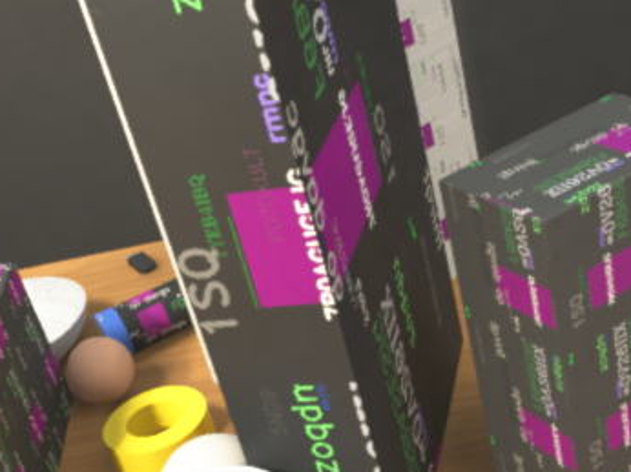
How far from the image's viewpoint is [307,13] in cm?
37.8

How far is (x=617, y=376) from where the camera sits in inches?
16.23

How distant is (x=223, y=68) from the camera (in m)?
0.34

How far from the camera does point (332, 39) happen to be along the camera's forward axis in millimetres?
405

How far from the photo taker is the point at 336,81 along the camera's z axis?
1.327 feet

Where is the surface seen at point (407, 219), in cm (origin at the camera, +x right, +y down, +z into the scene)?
(4.3, -0.8, 49.5)

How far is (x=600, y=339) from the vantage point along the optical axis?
0.40 meters

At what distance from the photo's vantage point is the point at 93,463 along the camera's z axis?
1.907ft

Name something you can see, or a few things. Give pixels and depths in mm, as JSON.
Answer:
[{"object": "battery", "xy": [146, 318], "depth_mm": 662}, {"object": "box", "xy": [602, 308], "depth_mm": 396}]

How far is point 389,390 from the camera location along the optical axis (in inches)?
17.17
